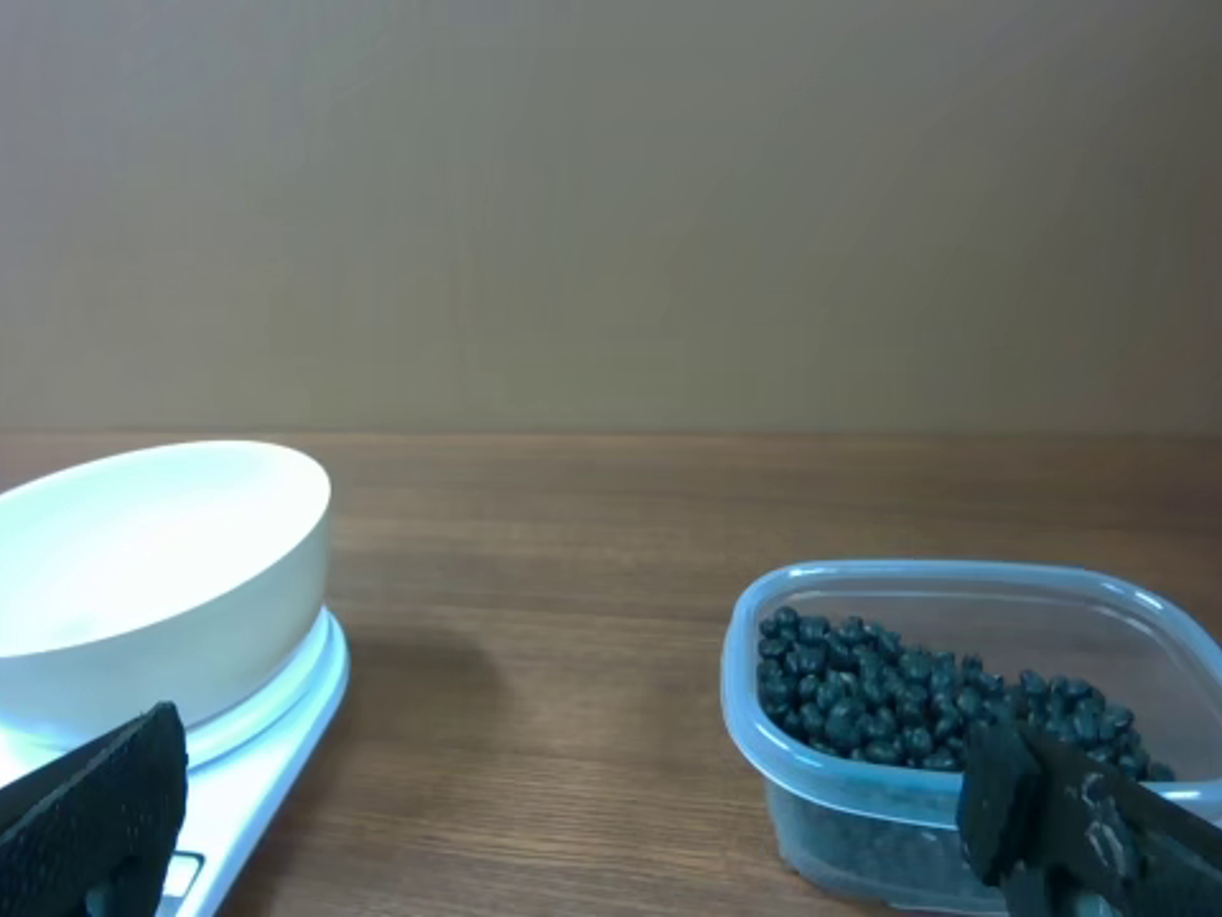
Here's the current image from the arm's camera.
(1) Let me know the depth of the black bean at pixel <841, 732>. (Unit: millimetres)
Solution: Approx. 259 millimeters.
